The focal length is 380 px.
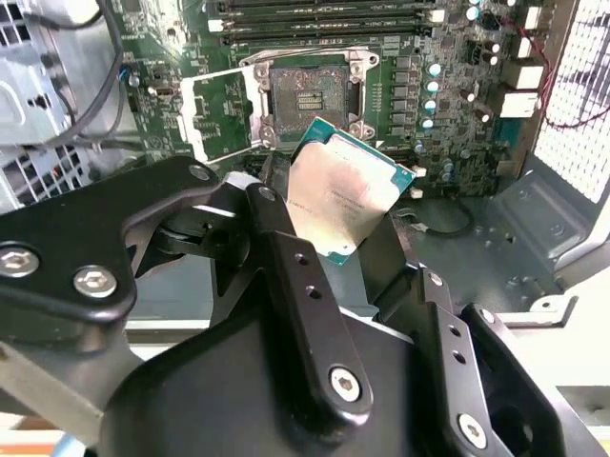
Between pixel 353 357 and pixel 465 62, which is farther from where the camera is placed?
pixel 465 62

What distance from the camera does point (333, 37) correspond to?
0.268 meters

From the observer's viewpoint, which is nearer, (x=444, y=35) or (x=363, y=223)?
(x=363, y=223)

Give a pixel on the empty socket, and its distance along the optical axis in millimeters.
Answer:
[305, 95], 290 millimeters

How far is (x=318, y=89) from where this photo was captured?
0.287m

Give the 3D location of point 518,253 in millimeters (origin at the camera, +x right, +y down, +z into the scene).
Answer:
(141, 18, 246)

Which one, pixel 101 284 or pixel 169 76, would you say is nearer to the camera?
pixel 101 284

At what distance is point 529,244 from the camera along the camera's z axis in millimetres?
239

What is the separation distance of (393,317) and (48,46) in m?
0.328

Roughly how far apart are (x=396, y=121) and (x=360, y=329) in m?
0.243

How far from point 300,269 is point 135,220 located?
1.44 inches

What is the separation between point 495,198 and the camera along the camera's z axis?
0.287 meters

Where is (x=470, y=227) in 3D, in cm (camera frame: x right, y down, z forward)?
(13.2, 0.0, 29.8)

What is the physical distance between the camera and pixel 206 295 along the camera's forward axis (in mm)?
241

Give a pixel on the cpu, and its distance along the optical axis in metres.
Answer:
(338, 190), 0.143 metres

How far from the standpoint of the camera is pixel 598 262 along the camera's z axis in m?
0.199

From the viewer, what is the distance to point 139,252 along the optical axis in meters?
0.089

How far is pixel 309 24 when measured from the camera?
26.4 centimetres
